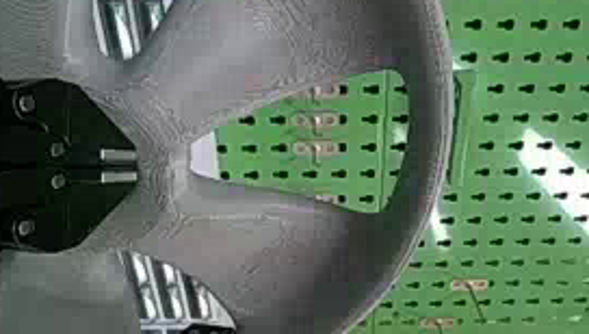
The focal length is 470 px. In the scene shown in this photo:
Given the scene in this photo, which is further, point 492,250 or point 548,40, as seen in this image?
point 492,250

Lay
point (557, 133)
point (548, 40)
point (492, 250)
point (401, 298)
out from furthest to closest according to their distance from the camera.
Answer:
1. point (401, 298)
2. point (492, 250)
3. point (557, 133)
4. point (548, 40)

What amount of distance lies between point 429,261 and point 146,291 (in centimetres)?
50.6

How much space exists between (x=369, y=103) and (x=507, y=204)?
0.322 m

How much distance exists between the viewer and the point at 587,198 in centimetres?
80.6

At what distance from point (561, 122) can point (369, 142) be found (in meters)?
0.319

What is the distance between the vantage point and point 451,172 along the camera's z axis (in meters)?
0.725

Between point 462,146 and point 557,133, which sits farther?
point 557,133

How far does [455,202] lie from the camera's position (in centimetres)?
81.9

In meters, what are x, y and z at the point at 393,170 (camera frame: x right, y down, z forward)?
(0.169, 0.006, 0.794)

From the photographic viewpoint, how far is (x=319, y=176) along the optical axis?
0.805m

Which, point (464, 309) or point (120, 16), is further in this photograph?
point (464, 309)

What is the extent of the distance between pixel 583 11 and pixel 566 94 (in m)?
0.127

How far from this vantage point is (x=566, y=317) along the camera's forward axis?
933 mm

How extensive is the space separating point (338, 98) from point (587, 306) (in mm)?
686

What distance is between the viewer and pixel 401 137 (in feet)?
2.520

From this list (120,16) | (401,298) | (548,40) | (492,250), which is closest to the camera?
(120,16)

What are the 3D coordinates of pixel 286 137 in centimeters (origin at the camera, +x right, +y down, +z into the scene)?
(-1.1, -4.8, 77.4)

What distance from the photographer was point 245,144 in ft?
2.569

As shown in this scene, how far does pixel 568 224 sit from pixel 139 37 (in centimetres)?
78.2

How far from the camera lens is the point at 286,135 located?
772mm

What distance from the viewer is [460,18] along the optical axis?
0.676 metres

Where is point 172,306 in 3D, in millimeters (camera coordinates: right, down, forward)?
(-190, 219, 744)
